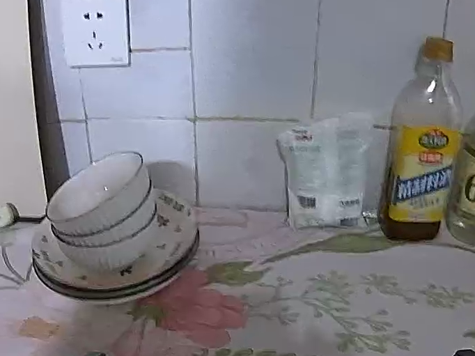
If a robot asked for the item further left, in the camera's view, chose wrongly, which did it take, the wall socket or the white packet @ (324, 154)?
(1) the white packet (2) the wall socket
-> (1) the white packet
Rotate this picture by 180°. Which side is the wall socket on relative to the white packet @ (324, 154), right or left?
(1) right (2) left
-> (1) right
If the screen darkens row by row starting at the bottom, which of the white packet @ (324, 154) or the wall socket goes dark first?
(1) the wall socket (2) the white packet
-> (2) the white packet
